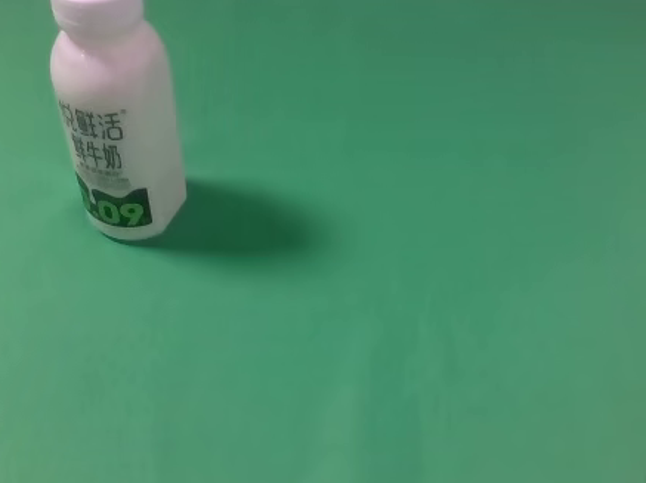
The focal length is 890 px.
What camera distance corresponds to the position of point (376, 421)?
422 millimetres

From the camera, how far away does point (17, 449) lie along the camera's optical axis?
16.03 inches

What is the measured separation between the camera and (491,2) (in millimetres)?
666

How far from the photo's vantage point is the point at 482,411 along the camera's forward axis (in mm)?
427

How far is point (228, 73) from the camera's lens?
0.604 metres

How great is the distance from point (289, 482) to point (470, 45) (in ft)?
1.168

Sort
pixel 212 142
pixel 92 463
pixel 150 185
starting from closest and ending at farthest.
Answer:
1. pixel 92 463
2. pixel 150 185
3. pixel 212 142

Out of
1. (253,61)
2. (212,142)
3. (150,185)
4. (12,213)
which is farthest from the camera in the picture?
(253,61)

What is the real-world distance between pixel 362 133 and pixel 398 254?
0.104 metres

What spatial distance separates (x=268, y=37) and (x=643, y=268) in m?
0.300

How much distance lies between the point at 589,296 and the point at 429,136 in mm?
145

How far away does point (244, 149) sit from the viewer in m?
0.552

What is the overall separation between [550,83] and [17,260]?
359mm

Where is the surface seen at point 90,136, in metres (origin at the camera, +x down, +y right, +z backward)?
(-0.053, -0.116, -0.439)

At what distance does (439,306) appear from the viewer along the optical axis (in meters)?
0.469

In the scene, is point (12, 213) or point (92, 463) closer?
point (92, 463)

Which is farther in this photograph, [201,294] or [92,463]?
[201,294]

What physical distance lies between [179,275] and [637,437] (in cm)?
23.9

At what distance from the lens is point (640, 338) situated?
458mm

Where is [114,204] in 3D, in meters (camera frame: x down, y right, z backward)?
(-0.020, -0.112, -0.473)

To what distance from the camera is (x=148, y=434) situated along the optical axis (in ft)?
1.358

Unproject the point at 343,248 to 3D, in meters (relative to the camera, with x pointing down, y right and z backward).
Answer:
(0.004, 0.011, -0.495)

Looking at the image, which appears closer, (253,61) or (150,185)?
(150,185)
